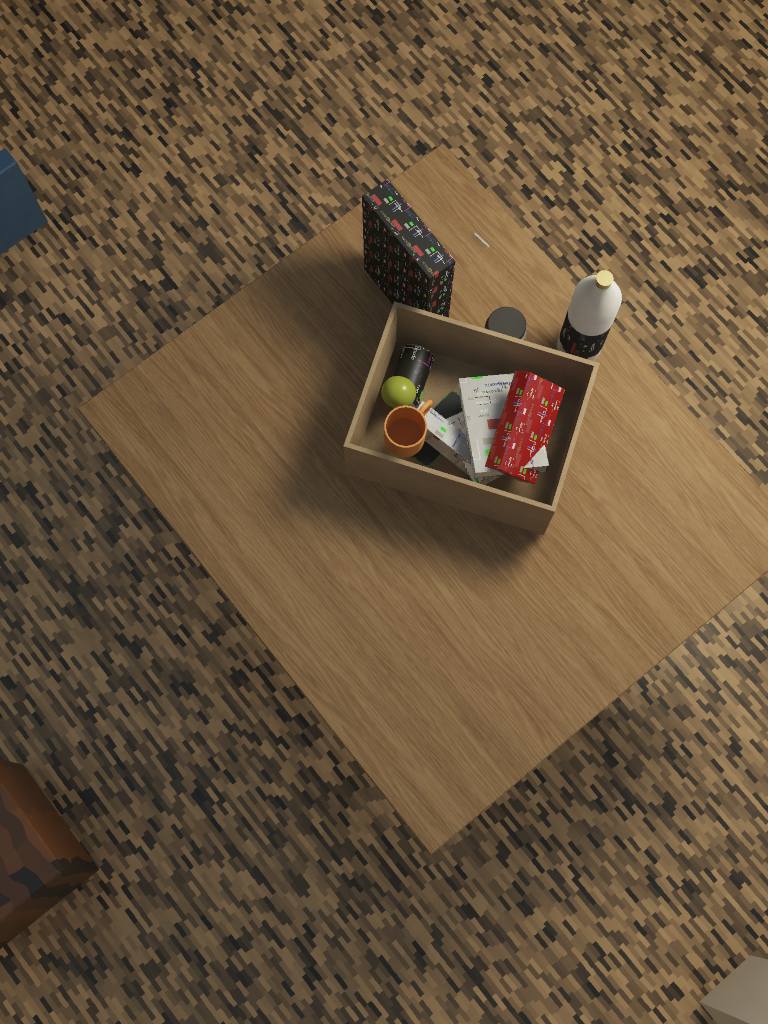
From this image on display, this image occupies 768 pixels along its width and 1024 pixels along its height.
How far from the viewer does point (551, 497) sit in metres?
2.443

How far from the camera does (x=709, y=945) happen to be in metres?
3.060

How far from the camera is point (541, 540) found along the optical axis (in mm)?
2475

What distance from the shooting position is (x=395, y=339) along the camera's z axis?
255.5 centimetres

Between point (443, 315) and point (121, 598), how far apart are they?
1.252m

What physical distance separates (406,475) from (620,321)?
131.6cm

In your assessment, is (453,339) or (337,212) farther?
(337,212)

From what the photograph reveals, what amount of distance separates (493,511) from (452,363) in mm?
330

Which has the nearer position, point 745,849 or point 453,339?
point 453,339

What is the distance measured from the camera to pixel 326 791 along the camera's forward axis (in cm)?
315.4

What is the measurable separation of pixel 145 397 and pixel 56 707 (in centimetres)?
102.6

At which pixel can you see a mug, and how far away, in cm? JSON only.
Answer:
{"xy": [406, 429], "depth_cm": 241.8}

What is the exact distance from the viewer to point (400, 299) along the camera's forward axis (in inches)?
99.69

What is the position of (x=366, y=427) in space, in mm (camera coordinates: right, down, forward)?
(-34, -166, 2532)

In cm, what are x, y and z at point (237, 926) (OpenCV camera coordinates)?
(-34.9, 98.6, 307.1)

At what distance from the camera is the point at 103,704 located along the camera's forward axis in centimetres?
320.9

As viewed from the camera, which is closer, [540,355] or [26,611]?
[540,355]

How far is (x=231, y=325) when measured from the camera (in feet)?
8.504

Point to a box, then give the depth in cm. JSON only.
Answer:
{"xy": [524, 425], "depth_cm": 236.5}
